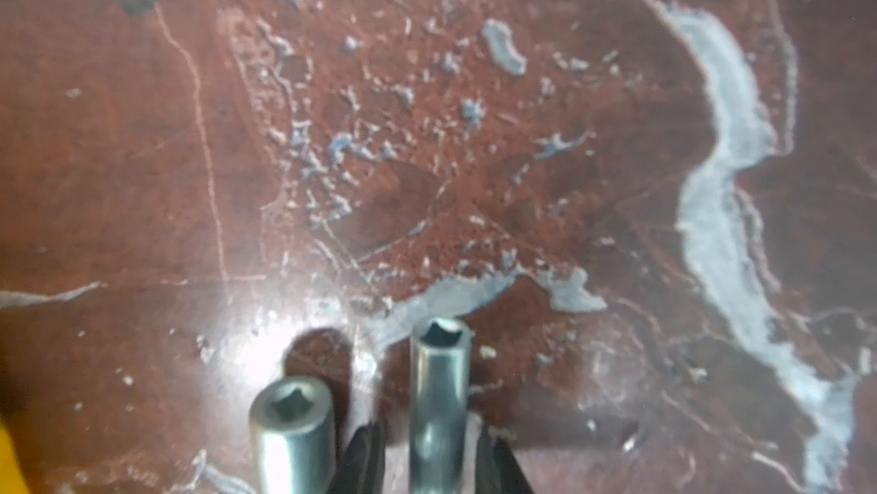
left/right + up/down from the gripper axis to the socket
right: 0.002 metres; up: 0.009 metres
